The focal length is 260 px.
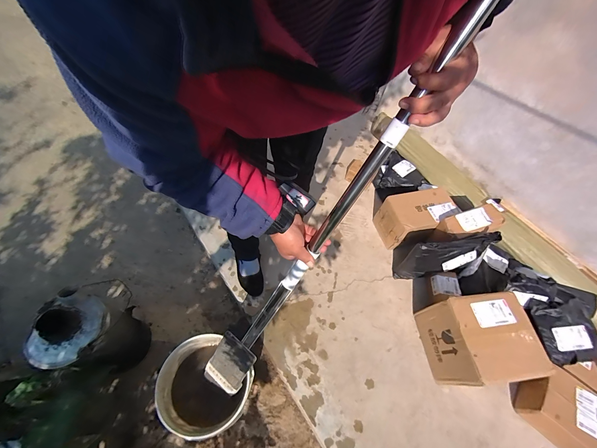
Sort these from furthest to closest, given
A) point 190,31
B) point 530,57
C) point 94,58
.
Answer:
point 530,57 → point 94,58 → point 190,31

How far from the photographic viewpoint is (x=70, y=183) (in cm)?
134.3

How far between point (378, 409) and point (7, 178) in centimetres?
202.4

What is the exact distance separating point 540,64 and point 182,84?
1.34 m

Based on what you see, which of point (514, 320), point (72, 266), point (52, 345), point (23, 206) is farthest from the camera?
point (23, 206)

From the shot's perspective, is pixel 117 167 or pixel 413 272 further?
pixel 117 167

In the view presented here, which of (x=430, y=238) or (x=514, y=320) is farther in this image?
(x=430, y=238)

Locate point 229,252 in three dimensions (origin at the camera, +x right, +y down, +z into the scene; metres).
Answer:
(-0.287, 0.118, 1.084)

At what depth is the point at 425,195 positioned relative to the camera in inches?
44.45

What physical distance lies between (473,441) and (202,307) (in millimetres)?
1053

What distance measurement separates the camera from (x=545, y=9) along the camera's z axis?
0.89 metres

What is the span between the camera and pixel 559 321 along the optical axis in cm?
92.5

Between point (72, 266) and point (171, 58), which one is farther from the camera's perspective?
point (72, 266)

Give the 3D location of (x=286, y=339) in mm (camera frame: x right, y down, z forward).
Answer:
(-44, 414, 945)

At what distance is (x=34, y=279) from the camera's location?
107.3cm

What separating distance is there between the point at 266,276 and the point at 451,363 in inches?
27.15

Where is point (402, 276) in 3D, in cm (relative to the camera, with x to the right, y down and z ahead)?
(42.4, 21.4, 107.8)

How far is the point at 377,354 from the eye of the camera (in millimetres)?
949

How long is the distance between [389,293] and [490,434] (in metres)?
0.52

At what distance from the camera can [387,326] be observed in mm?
1002

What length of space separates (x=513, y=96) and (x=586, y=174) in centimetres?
39.7

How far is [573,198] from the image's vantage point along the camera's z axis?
104.8 centimetres

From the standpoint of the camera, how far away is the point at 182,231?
125.9cm
